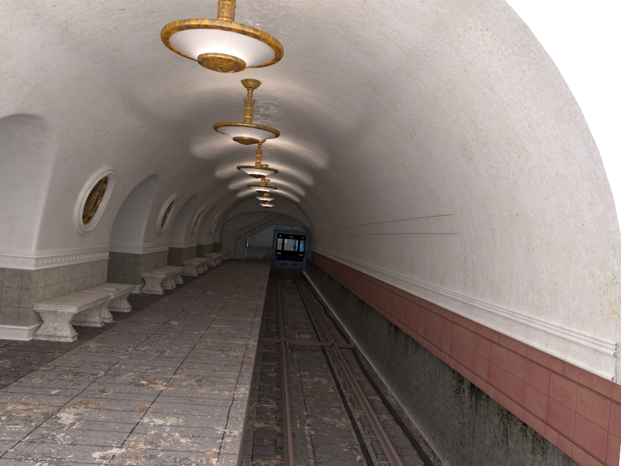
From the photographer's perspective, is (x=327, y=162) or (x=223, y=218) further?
(x=223, y=218)

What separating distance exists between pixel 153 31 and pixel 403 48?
8.99 ft

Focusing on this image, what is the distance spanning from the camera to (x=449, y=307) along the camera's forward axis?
6.84 meters

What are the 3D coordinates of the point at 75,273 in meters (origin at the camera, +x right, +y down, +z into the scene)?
(-3.94, 0.68, 9.01)

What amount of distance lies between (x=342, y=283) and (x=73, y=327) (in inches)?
399

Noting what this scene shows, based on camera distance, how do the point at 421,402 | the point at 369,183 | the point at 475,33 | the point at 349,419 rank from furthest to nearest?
1. the point at 369,183
2. the point at 349,419
3. the point at 421,402
4. the point at 475,33

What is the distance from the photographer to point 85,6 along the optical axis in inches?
190

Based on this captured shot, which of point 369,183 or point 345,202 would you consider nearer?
point 369,183

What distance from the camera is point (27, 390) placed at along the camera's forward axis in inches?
209

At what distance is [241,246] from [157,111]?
85.6 ft

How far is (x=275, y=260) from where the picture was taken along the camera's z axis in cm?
3504

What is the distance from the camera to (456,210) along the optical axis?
6385 millimetres

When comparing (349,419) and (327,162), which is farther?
(327,162)

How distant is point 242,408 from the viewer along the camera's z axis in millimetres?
5348

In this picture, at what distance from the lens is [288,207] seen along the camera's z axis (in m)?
32.2

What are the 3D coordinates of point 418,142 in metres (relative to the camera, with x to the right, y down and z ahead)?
(1.32, -1.10, 6.57)

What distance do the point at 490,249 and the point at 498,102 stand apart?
1790 millimetres

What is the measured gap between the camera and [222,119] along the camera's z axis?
416 inches

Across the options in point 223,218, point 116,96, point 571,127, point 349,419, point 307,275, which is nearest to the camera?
point 571,127

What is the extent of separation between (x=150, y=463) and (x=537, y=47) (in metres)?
3.93

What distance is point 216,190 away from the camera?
20748 mm

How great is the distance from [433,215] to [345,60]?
8.08 ft

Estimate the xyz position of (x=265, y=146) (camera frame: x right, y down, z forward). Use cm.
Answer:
(-116, -225, 1403)
